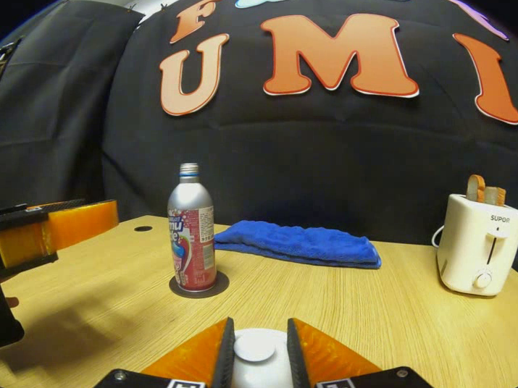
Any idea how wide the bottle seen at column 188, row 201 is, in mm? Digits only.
57
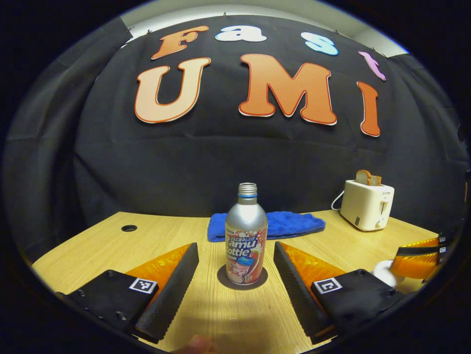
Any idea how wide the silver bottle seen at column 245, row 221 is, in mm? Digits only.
50
